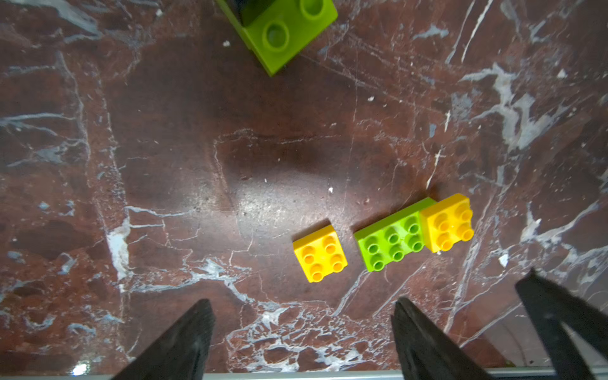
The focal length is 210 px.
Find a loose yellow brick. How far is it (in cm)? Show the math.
Pixel: (320, 255)
Endpoints: (311, 233), (330, 274)
Size in the image = √((330 - 311)² + (274 - 233)²) = 45 px
Physical size ≈ 3.3 cm
Distance from the camera = focal length × physical size / size in the image = 210 × 3.3 / 45 = 15.4 cm
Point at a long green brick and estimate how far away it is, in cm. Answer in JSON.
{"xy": [389, 243], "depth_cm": 15.4}
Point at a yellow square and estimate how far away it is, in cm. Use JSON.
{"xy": [448, 222], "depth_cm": 14.9}
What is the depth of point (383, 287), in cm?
19.0
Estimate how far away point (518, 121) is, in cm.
15.5
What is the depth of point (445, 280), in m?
0.20
